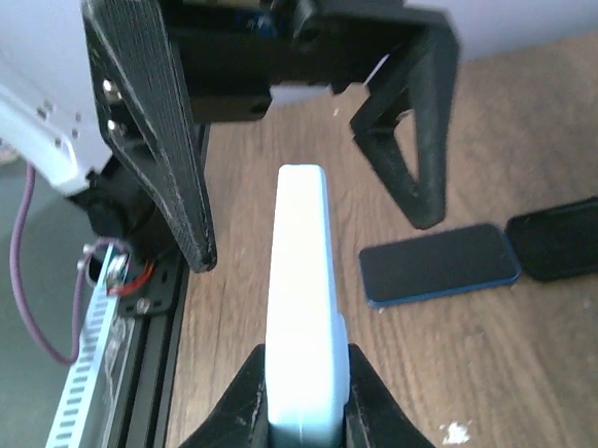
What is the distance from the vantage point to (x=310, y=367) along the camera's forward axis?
62 millimetres

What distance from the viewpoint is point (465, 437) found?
0.311 m

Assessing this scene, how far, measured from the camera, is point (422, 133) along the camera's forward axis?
0.159m

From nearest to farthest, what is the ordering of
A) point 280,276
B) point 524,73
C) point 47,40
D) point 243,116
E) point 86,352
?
1. point 280,276
2. point 243,116
3. point 86,352
4. point 524,73
5. point 47,40

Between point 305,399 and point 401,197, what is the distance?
12.8cm

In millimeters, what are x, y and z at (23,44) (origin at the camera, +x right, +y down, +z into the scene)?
(-427, -278, 623)

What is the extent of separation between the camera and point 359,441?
0.063 metres

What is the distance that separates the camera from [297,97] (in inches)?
27.11

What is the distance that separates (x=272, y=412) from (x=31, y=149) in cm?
39.5

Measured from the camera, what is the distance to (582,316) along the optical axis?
13.46 inches

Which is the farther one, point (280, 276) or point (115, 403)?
point (115, 403)

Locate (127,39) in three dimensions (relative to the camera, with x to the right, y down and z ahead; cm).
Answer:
(-4.7, -5.1, 11.1)

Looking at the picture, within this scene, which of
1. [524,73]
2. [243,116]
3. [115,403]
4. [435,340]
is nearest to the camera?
[243,116]

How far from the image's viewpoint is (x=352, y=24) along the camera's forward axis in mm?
147

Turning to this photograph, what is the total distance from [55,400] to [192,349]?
0.159 meters

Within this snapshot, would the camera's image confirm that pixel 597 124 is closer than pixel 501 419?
No

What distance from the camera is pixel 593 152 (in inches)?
17.39

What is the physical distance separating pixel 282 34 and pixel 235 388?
130mm

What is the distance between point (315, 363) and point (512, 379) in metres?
0.334

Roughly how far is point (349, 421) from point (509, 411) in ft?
1.026

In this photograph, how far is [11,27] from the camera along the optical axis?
60.3cm

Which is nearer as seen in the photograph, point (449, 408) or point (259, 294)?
point (449, 408)

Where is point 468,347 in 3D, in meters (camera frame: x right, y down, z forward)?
(0.151, 0.110, 0.351)
